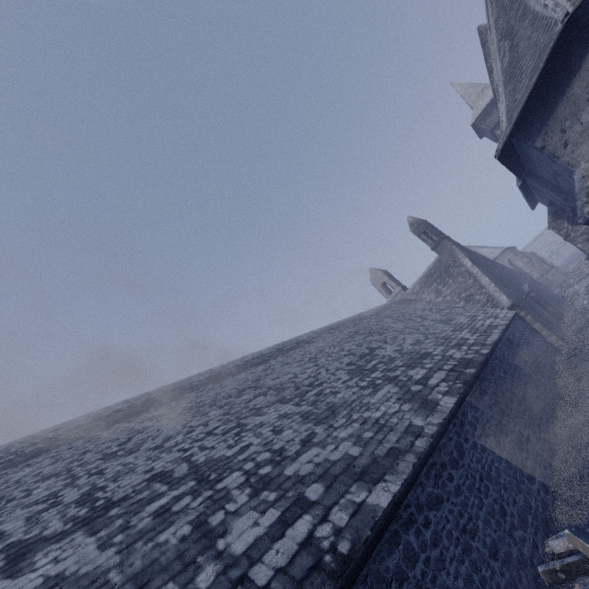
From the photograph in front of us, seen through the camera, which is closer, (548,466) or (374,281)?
(548,466)

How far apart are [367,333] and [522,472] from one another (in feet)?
29.7

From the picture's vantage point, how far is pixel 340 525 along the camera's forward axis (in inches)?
158

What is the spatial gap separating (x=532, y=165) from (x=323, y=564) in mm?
15450

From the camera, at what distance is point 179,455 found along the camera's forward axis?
6418 millimetres

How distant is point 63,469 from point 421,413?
8.04 meters

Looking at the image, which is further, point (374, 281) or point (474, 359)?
point (374, 281)

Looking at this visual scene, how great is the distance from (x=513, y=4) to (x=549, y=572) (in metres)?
13.3

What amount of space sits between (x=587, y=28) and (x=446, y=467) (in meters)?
10.1

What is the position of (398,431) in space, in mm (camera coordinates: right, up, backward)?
(2134, -2817, -6070)

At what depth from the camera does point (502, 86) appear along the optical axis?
9.43 metres

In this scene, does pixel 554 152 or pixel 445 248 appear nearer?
pixel 554 152

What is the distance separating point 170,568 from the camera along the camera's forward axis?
3.71 meters

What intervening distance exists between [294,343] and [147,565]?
1193 cm

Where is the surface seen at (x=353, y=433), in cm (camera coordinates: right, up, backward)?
(126, -294, -626)

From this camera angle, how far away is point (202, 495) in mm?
4977

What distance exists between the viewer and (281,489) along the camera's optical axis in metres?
4.84

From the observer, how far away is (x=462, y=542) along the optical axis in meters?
4.57

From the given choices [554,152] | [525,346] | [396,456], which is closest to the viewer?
[396,456]

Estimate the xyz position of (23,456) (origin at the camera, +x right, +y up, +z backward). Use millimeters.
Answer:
(-6866, -4115, -7461)

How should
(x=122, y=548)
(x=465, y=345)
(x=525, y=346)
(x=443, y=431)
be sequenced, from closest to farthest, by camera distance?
(x=122, y=548) < (x=443, y=431) < (x=465, y=345) < (x=525, y=346)

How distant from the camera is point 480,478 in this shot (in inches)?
227

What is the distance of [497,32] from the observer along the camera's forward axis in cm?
929
